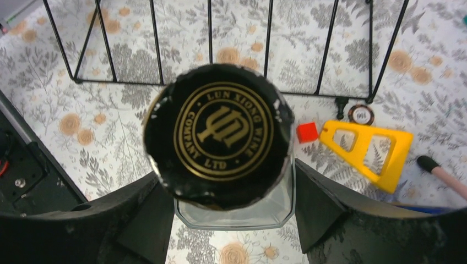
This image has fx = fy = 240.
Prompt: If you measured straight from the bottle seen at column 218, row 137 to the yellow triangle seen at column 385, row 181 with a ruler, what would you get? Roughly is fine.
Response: 349mm

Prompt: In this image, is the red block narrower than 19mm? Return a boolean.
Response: false

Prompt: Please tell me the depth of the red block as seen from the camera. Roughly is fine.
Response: 355mm

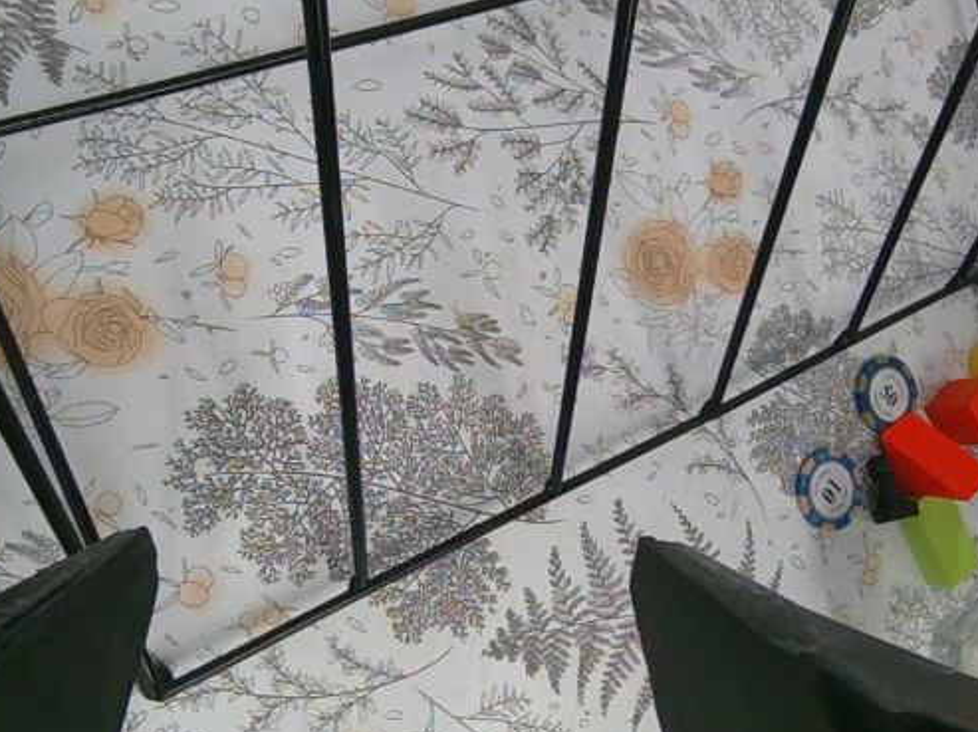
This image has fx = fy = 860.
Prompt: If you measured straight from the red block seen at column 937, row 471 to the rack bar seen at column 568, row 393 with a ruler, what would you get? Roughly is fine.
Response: 212mm

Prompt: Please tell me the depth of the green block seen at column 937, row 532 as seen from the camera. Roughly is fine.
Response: 422mm

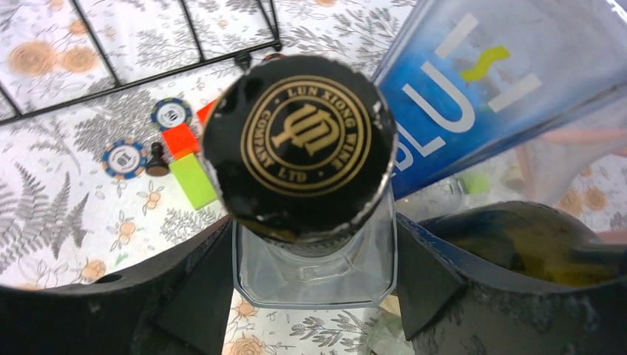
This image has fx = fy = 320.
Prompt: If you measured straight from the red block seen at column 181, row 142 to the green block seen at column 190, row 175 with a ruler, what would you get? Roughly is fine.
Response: 34mm

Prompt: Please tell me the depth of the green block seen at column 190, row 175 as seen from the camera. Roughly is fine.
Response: 303mm

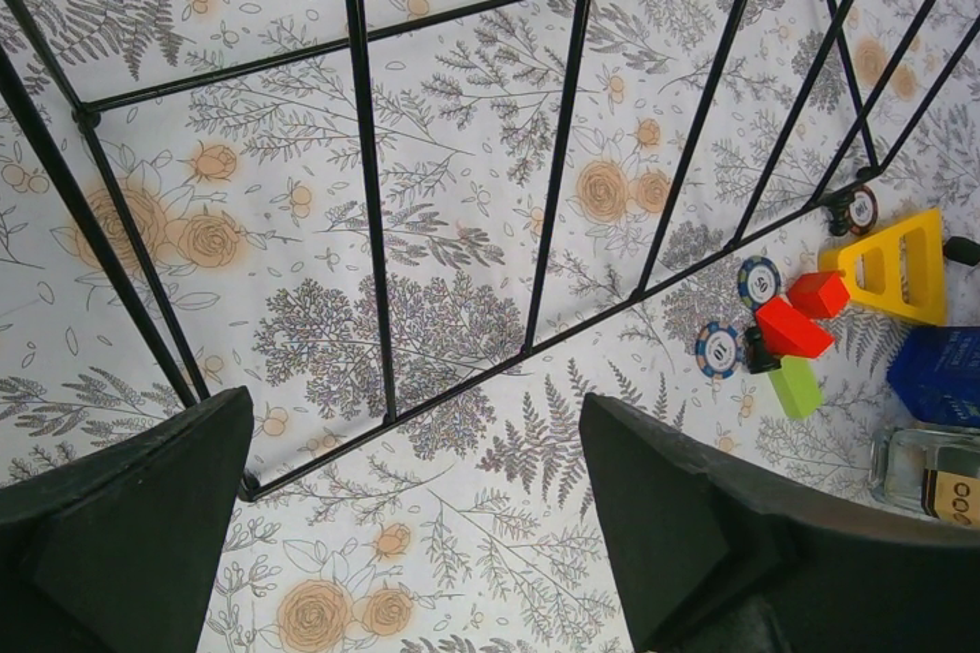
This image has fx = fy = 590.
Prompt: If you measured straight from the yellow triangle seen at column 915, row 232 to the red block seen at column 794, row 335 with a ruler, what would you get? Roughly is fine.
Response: 177mm

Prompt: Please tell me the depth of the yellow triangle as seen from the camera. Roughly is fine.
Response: 471mm

